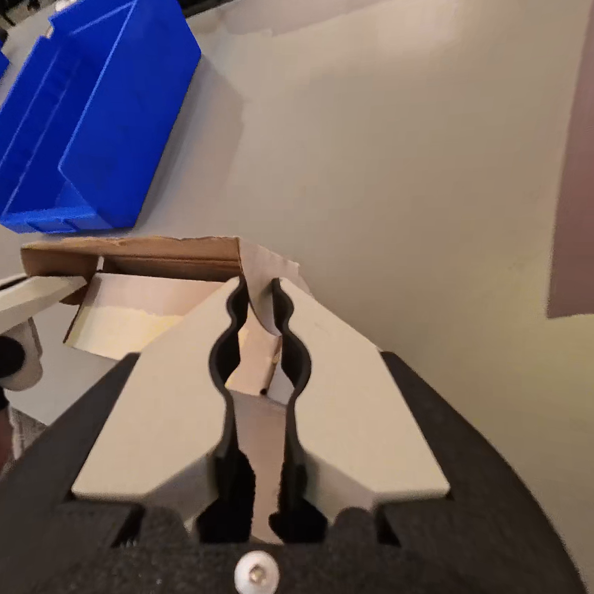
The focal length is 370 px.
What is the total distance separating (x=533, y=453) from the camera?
0.199 m

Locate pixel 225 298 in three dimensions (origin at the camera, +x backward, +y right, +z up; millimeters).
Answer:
(-115, -23, -1)

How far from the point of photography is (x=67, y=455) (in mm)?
64

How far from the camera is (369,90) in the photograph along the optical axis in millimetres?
351

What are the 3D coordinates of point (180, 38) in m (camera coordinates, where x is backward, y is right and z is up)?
(-0.461, -0.146, 0.311)

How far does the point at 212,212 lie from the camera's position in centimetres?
37.2

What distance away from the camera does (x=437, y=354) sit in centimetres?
23.7

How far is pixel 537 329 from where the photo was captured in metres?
0.223

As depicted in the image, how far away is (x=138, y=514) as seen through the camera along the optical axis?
0.057 meters

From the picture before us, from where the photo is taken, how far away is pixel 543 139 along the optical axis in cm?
26.9

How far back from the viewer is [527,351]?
22.0 centimetres

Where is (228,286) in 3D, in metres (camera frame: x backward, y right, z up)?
(-0.122, -0.024, 0.003)
